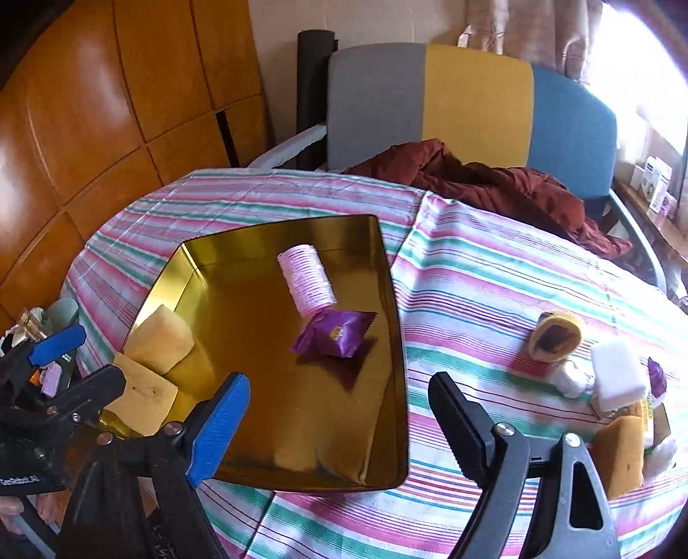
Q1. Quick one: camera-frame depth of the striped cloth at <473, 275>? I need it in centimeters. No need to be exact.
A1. 29 centimeters

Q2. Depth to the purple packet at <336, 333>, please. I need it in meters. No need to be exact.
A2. 0.22 meters

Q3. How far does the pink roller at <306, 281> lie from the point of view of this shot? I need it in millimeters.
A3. 242 millimeters

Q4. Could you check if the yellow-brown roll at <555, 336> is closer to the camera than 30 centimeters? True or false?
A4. True

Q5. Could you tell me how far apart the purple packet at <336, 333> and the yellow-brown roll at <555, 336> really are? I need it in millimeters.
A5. 208 millimeters

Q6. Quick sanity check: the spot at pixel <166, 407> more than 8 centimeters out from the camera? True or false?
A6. True

